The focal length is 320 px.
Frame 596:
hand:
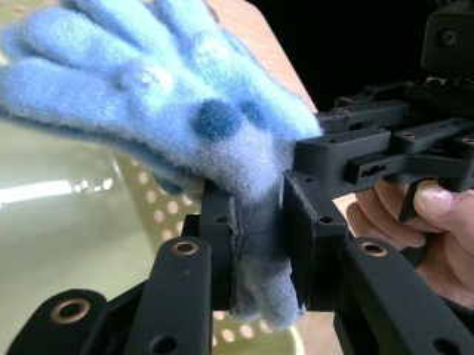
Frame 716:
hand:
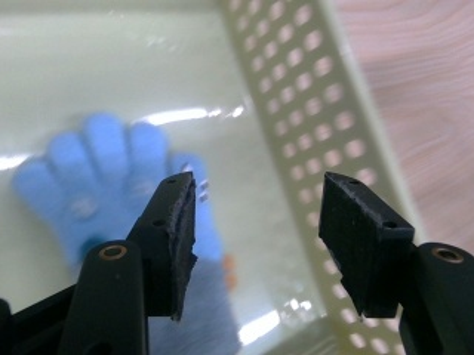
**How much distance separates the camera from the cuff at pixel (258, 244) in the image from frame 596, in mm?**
82

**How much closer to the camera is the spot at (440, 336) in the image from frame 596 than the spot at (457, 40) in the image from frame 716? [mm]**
313

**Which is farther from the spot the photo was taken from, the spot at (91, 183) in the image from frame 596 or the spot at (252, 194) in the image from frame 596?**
spot at (91, 183) in the image from frame 596

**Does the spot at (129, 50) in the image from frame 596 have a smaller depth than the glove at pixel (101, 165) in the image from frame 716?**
yes

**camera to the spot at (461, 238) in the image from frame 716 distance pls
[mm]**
281

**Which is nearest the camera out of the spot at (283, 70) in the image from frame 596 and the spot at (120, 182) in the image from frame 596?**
spot at (120, 182) in the image from frame 596

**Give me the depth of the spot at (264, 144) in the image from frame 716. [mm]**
220

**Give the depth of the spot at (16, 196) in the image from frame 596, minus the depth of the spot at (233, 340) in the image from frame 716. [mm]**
26

